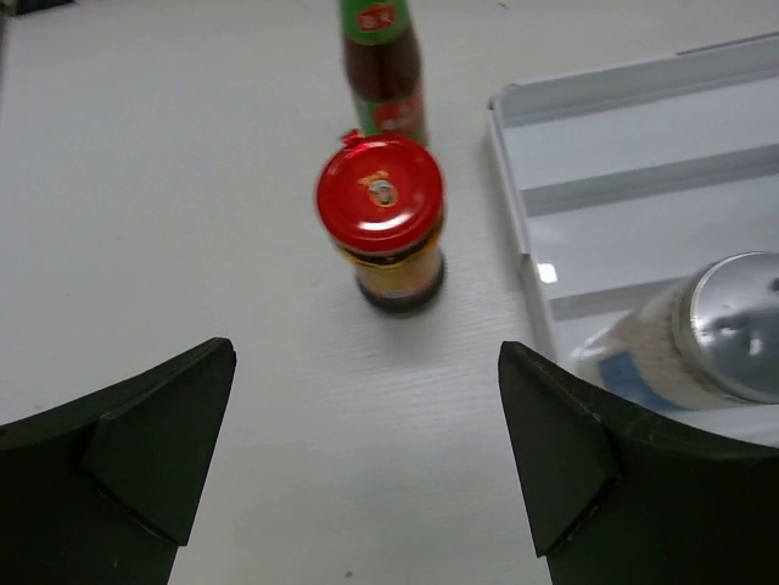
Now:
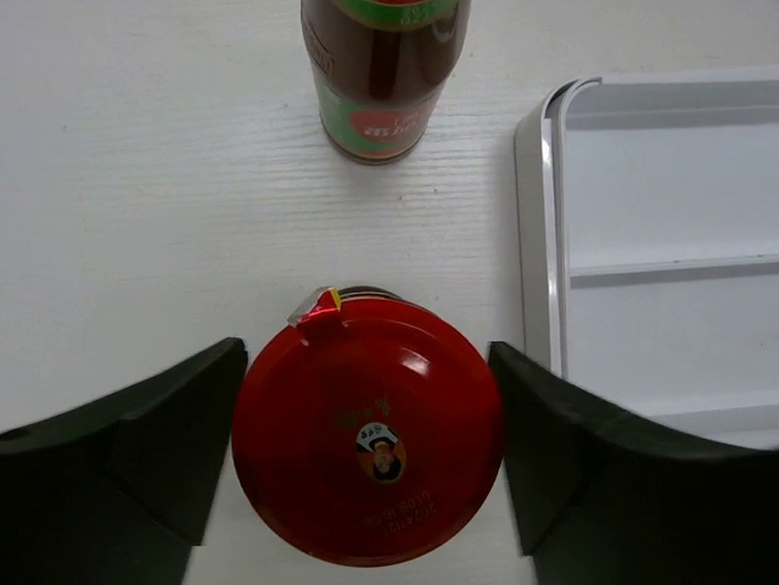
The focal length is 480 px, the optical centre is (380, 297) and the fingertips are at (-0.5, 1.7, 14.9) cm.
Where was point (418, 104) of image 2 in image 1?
[406, 96]
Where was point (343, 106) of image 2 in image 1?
[369, 107]
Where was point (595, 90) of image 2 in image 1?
[516, 93]
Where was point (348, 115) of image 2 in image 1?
[373, 114]
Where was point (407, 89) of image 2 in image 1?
[398, 87]
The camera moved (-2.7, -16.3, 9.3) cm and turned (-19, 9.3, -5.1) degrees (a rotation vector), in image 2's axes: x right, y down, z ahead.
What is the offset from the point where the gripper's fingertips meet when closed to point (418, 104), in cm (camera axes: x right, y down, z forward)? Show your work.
Match in image 1: (406, 96)
Lens distortion: small
With the camera's turn undone = (406, 96) rotated by (19, -9.3, 5.1) degrees = (354, -131)
Shift in y = -131 - 104 = -235 px
Pixels from centre = -131 - 297 = -428 px
Depth = (focal length · move down - pixels from centre · move ahead) / shift = (480 · (-16.3) - (-428) · 9.3) / (-235) = (-7824 - (-3980.4)) / (-235) = -3843.6 / (-235) = 16.4 cm
Right of the camera = (x - centre x) · depth / focal length = (418 - 380) · 16.4 / 480 = 1.3 cm
Down from the camera = (y - centre y) · depth / focal length = (104 - 297) · 16.4 / 480 = -6.6 cm
From the fingertips = (right, down, depth) - fingertips = (1.3, -6.6, 16.4) - (-0.5, 1.7, 14.9) = (1.8, -8.3, 1.5) cm
Would the fingertips close on that exact spot? no
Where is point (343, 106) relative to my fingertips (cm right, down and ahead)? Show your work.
Match in image 1: (369, 107)
Lens distortion: small
With the camera's turn undone = (369, 107) rotated by (19, -9.3, 5.1) degrees = (307, -124)
Shift in y = -124 - 106 = -230 px
Pixels from centre = -124 - 297 = -421 px
Depth = (focal length · move down - pixels from centre · move ahead) / shift = (480 · (-16.3) - (-421) · 9.3) / (-230) = (-7824 - (-3915.3)) / (-230) = -3908.7 / (-230) = 17.0 cm
Right of the camera = (x - centre x) · depth / focal length = (343 - 380) · 17.0 / 480 = -1.3 cm
Down from the camera = (y - centre y) · depth / focal length = (106 - 297) · 17.0 / 480 = -6.8 cm
From the fingertips = (right, down, depth) - fingertips = (-1.3, -6.8, 17.0) - (-0.5, 1.7, 14.9) = (-0.8, -8.5, 2.1) cm
Would the fingertips close on that exact spot? no
